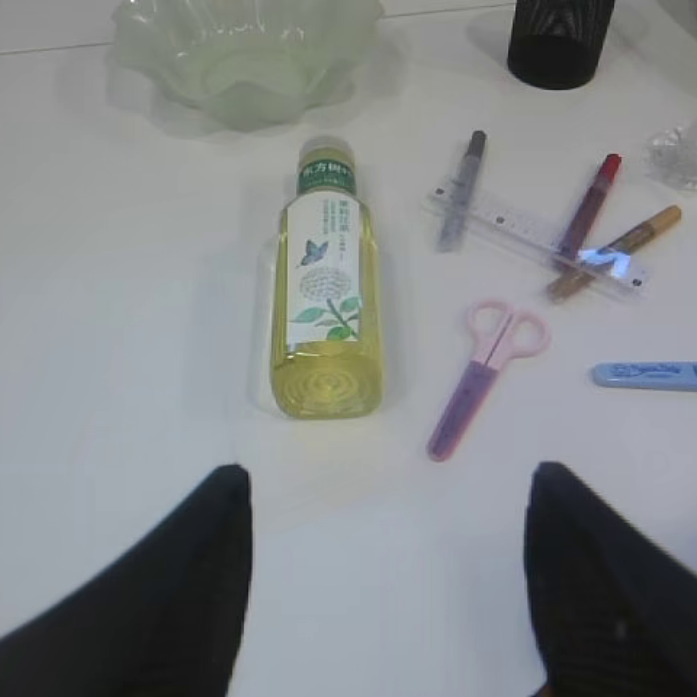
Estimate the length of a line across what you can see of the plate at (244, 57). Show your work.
Actual size ≈ 19.3 cm
Opposite edges: (122, 66), (357, 66)
Size in pixels = 357 − 122 = 235 px
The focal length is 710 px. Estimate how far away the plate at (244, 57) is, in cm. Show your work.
Depth = focal length × actual size ÷ size in pixels = 710 × 19.3 ÷ 235 = 58.3 cm
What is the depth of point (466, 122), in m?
0.59
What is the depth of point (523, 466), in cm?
39.2
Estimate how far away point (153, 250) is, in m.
0.50
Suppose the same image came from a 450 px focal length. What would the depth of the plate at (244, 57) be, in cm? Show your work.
Depth = focal length × actual size ÷ size in pixels = 450 × 19.3 ÷ 235 = 37.0 cm
